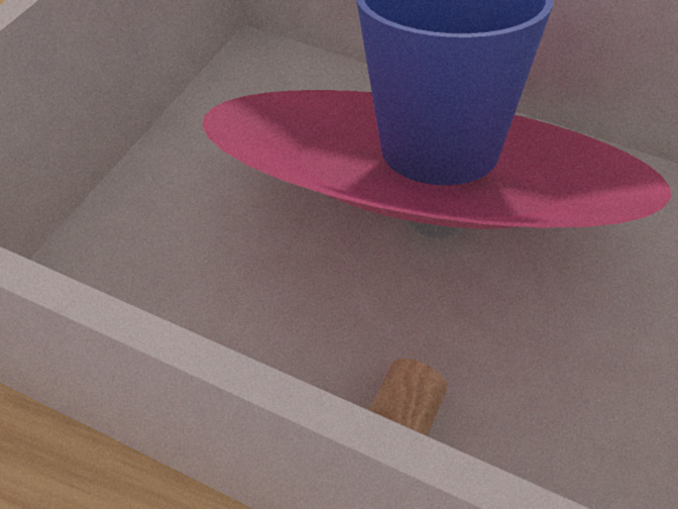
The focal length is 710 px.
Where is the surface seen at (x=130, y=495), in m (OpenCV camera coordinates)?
(-0.091, 0.105, 0.312)

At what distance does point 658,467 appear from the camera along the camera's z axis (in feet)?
1.044

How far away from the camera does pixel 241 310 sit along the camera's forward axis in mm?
365

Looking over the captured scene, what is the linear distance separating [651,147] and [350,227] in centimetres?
19.1

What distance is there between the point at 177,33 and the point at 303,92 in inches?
3.45

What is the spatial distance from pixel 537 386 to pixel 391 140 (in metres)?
0.136

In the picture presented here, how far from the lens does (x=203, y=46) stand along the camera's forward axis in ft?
1.523

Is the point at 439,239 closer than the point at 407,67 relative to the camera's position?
No

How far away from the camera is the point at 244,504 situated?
1.018 feet

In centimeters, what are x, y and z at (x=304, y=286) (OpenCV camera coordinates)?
(-1.8, 1.7, 37.4)

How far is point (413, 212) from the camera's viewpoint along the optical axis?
0.808ft

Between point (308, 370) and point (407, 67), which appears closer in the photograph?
point (407, 67)

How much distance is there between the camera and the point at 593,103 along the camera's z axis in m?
0.423

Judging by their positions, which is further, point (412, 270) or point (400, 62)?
point (412, 270)

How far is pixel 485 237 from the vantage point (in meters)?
0.393

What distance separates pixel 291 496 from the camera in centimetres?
26.7

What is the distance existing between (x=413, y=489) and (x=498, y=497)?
0.081ft
